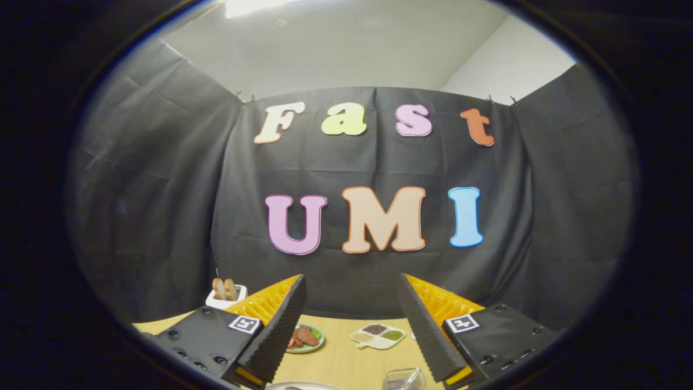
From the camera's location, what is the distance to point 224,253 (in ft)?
2.673

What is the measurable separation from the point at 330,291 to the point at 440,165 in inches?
32.10

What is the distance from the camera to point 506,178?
69.9 centimetres

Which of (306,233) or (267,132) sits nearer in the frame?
(306,233)

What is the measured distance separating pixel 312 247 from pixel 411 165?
1.972ft

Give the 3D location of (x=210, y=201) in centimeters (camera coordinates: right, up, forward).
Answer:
(-74.6, -3.0, 84.8)

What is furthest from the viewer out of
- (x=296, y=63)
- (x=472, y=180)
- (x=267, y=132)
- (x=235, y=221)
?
(x=296, y=63)

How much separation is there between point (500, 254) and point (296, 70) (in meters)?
2.621

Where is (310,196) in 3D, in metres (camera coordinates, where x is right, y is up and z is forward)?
(-0.161, -0.007, 0.836)

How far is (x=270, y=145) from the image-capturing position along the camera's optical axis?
0.948m

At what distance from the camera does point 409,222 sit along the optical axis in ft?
2.443

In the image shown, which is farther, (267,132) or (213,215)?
(267,132)

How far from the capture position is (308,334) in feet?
1.518

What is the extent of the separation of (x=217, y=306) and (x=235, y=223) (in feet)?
1.790

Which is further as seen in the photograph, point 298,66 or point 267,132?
point 298,66

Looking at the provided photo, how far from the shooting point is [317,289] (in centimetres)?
73.6

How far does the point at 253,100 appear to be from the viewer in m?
1.095

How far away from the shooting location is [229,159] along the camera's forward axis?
3.069 feet

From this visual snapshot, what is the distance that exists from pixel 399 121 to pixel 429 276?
2.790 ft

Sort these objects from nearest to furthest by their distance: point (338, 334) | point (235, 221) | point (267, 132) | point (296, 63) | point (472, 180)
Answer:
point (338, 334) < point (472, 180) < point (235, 221) < point (267, 132) < point (296, 63)

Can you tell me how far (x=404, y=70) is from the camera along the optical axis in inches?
68.48

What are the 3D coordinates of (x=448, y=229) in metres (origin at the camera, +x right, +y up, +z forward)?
(0.430, -0.163, 0.713)

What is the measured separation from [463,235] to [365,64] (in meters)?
2.190
